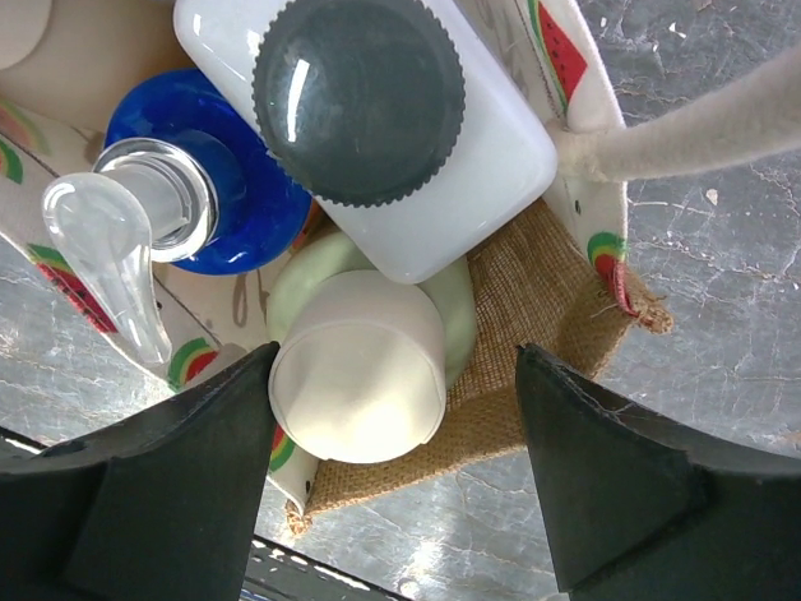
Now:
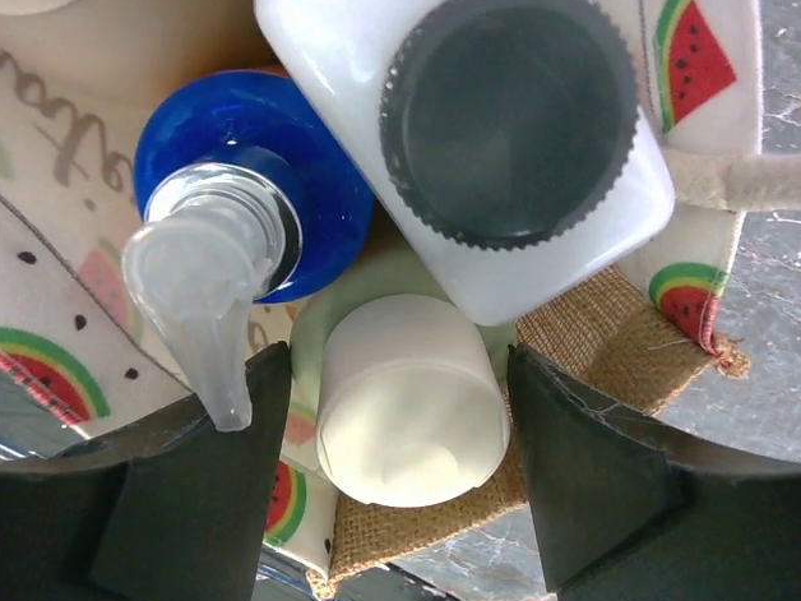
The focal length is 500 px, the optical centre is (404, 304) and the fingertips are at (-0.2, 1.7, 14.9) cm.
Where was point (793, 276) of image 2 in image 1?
[670, 255]
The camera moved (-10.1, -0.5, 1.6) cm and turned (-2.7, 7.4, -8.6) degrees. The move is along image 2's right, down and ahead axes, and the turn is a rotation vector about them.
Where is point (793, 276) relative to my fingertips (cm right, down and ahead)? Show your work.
Same point in image 1: (670, 255)
Lens distortion: small
Without the rotation = (670, 255) rotated by (2.7, -7.4, 8.6) degrees = (599, 268)
Disparity in x = 599 - 793 = -194 px
Pixels from centre = 599 - 404 = 195 px
Depth = (focal length · move right - pixels from centre · move ahead) / disparity = (500 · (-10.1) - 195 · 1.6) / (-194) = (-5050 - 312) / (-194) = -5362 / (-194) = 27.6 cm
Right of the camera ≈ 21.8 cm
Down from the camera ≈ -1.6 cm
Offset = (right, down, depth) - fingertips = (21.8, -1.6, 27.6) - (-0.2, 1.7, 14.9) = (22.0, -3.3, 12.7) cm
Between the fingers? no
